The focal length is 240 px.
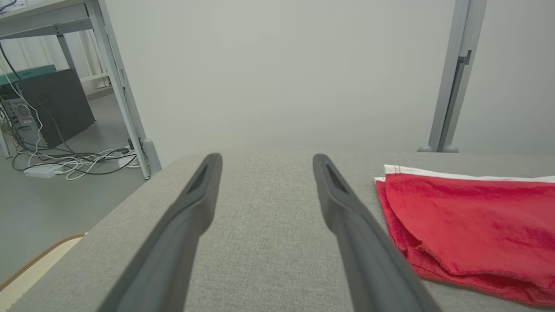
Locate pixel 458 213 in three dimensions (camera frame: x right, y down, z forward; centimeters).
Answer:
(19.6, 6.2, 25.8)

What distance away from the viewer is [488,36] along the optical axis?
0.541 metres

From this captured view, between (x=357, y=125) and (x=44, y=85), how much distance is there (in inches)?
73.13

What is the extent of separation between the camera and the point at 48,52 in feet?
7.414

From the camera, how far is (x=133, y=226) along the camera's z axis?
1.043 ft

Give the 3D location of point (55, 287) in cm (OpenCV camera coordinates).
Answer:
(-23.3, 14.0, 24.2)

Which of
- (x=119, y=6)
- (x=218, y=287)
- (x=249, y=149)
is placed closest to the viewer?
(x=218, y=287)

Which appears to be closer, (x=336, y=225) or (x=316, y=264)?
(x=336, y=225)

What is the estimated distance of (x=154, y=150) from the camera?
0.957 meters

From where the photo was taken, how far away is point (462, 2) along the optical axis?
20.45 inches

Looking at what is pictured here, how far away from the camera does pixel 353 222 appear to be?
7.0 cm

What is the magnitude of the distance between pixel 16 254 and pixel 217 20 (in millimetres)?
1107

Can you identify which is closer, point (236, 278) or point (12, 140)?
point (236, 278)

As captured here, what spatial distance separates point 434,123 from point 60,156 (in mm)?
1940

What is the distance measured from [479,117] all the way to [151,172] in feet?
3.888

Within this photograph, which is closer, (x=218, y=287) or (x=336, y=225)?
(x=336, y=225)

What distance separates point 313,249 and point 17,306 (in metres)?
0.302

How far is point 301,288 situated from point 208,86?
0.689 meters

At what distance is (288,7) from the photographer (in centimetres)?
60.1

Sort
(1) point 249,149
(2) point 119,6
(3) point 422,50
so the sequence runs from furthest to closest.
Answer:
(2) point 119,6 → (3) point 422,50 → (1) point 249,149

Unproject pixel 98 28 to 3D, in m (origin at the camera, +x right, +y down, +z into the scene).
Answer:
(-0.608, -0.431, 0.759)

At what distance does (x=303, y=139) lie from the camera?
77.6 centimetres

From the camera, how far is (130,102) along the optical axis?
877 mm
